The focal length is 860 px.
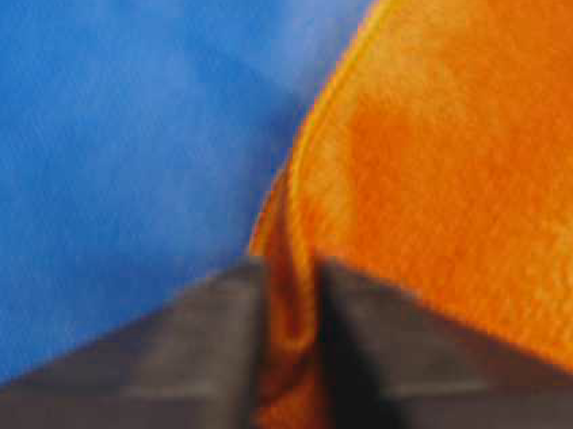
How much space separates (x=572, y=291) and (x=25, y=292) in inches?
4.18

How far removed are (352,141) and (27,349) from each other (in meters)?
0.078

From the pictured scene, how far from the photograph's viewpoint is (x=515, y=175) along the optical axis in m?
0.177

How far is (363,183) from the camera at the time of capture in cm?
17.8

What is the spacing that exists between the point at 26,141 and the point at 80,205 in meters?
0.020

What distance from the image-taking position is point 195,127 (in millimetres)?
180

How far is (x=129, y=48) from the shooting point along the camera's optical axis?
0.189 meters

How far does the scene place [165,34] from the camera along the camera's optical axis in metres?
0.190

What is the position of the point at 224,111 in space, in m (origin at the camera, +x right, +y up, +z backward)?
(-0.013, 0.022, -0.181)

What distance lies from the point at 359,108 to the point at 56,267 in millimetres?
71

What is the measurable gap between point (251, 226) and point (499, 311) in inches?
2.03

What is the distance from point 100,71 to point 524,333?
103 millimetres

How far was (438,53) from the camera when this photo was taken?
0.622 ft

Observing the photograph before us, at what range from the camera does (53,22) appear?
192mm

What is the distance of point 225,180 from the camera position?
6.85 inches

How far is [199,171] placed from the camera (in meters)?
0.175

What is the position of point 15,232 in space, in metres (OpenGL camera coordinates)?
(-0.054, -0.003, -0.171)

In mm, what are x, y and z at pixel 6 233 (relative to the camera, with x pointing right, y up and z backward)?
(-56, -4, -171)
